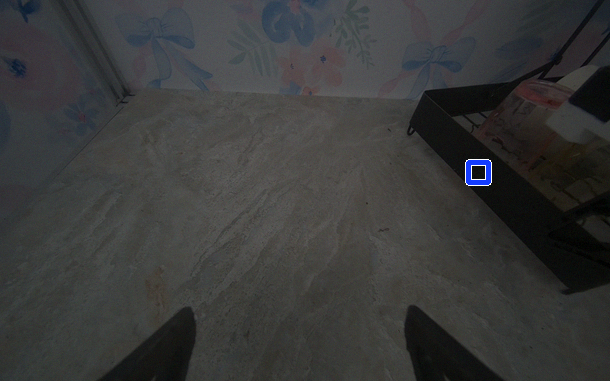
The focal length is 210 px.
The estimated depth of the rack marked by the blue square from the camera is 27.4 cm.
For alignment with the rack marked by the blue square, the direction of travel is right.
